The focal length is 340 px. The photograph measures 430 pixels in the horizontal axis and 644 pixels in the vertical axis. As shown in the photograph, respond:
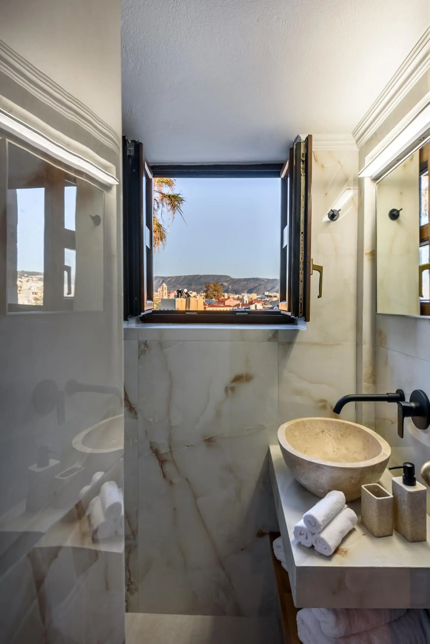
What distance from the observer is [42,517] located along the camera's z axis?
0.33 metres

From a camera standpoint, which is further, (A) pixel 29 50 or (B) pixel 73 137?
(B) pixel 73 137

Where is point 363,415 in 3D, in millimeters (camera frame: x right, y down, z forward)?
(744, 465, 1709)

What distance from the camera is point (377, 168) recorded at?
151 cm

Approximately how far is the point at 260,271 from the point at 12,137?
180cm

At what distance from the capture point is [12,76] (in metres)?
0.28

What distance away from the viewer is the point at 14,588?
288mm

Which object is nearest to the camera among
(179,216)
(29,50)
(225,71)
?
(29,50)

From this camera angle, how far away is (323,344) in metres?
1.77

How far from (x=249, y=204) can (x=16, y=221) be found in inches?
73.5

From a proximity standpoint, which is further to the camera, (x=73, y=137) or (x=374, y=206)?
(x=374, y=206)

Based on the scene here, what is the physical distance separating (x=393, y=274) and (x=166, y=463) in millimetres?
1419

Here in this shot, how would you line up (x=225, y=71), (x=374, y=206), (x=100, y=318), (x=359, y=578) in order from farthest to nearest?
1. (x=374, y=206)
2. (x=225, y=71)
3. (x=359, y=578)
4. (x=100, y=318)

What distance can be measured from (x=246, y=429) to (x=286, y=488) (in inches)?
15.5

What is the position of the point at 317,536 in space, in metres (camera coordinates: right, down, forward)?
(0.32, 0.67, 1.06)

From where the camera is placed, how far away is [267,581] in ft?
5.74

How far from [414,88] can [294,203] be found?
587 mm

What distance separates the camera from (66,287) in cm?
38

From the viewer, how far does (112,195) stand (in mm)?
527

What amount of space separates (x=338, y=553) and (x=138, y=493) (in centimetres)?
108

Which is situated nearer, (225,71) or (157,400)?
(225,71)

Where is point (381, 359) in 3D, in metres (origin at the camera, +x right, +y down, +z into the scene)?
(0.79, 0.18, 1.62)

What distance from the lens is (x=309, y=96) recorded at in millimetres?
1412
